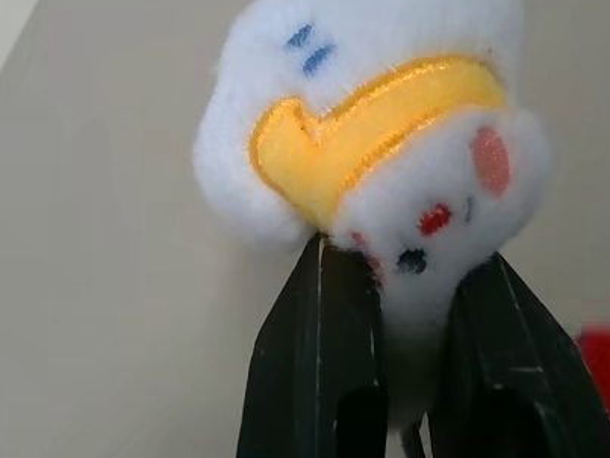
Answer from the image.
depth from camera for the white-yellow charm at [370, 120]
A. 7 cm B. 16 cm
A
what is distance of the spot at pixel [430, 213] to the camera
A. 3 cm B. 7 cm
B
Using depth, how far is the white-yellow charm at [370, 120] from the spot at pixel [407, 263]?
A. 6 cm B. 3 cm C. 4 cm D. 2 cm
D
